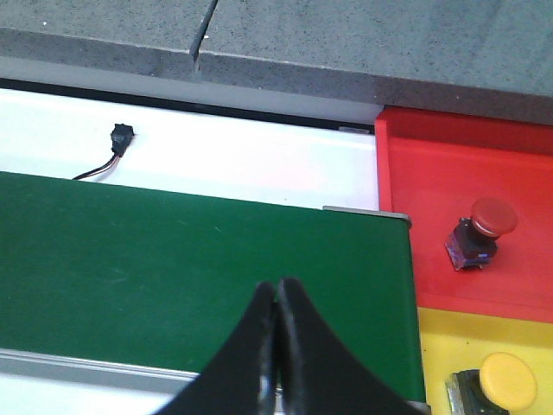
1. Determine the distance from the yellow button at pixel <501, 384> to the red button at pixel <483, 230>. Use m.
0.132 m
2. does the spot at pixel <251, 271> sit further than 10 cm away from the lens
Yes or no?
Yes
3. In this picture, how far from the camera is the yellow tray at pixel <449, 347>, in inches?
14.9 in
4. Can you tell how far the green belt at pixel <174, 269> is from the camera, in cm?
33.4 cm
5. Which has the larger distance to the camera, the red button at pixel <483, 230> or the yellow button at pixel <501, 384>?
The red button
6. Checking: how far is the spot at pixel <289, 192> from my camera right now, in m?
0.471 m
